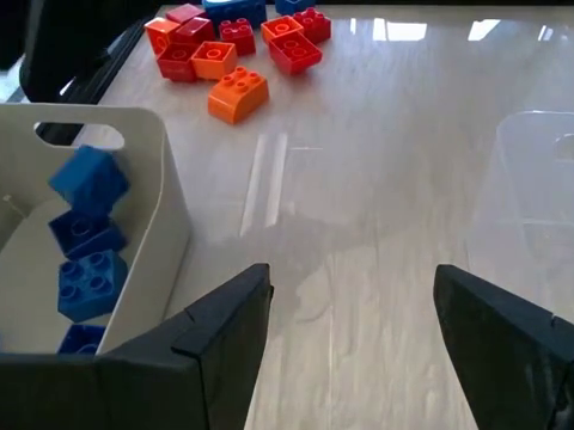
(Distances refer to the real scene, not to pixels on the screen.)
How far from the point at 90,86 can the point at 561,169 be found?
38.6cm

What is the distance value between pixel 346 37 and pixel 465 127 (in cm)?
17.1

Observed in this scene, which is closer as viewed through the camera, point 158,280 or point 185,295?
point 158,280

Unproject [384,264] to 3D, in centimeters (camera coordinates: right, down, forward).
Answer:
(6.2, 3.2, 24.2)

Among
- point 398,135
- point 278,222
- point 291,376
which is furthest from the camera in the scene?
point 398,135

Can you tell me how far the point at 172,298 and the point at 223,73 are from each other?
0.219 metres

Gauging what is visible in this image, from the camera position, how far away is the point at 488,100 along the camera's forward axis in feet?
1.080

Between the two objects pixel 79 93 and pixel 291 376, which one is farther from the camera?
pixel 79 93

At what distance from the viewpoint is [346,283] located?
237 millimetres

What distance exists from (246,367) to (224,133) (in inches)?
10.54

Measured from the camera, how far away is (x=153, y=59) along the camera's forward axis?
0.405 m

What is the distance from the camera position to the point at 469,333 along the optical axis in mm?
83

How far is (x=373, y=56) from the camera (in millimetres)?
381

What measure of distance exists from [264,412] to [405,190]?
173mm

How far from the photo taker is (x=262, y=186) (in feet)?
0.951

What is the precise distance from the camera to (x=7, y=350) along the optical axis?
22.5cm

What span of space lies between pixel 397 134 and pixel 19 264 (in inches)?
11.31

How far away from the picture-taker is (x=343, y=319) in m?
0.223

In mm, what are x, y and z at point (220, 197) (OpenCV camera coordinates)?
(-48, -13, 287)

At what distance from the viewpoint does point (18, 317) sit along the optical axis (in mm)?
237

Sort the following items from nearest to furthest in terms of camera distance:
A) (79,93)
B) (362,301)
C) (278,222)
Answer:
(362,301)
(278,222)
(79,93)

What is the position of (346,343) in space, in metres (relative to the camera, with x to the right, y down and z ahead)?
(0.033, 0.072, 0.214)
